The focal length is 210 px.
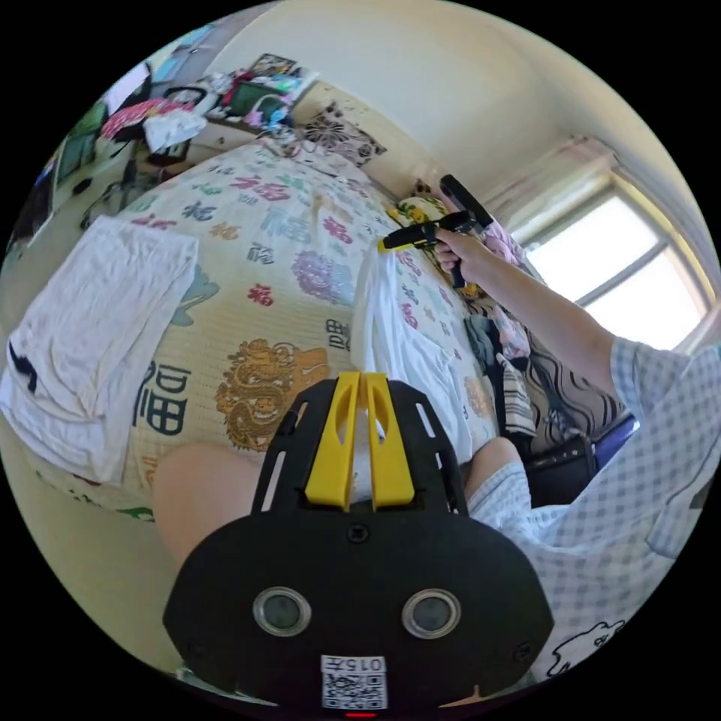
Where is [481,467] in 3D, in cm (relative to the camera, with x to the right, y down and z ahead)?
(34.7, 29.6, 52.9)

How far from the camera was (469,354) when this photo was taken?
0.878 meters

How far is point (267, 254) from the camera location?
1.286ft

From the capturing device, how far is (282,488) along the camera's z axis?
0.061 meters

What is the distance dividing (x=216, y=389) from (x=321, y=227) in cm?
58.2

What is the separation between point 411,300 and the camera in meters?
0.713

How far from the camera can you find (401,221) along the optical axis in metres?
1.211

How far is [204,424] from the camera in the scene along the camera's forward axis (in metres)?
0.212

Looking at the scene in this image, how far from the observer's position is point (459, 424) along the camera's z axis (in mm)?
555

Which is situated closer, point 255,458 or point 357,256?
point 255,458

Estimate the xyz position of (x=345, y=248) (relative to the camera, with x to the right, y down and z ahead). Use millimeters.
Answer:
(-60, -379, 609)

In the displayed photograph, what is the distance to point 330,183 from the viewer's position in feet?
2.931

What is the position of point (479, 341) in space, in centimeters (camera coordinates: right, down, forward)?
(58.0, -13.1, 96.4)

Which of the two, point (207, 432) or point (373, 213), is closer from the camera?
point (207, 432)

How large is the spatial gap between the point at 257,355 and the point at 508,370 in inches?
37.20

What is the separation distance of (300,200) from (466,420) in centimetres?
91.9

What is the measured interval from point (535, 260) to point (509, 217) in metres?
0.446

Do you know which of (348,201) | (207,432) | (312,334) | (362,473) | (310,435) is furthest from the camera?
(348,201)

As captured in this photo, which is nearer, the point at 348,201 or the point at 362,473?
the point at 362,473

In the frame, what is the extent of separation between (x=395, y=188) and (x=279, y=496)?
227.3cm

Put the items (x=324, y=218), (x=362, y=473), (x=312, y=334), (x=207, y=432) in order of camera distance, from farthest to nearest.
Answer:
(x=324, y=218) > (x=312, y=334) > (x=362, y=473) > (x=207, y=432)

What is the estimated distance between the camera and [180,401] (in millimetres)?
200

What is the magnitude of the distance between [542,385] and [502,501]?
35.79 inches
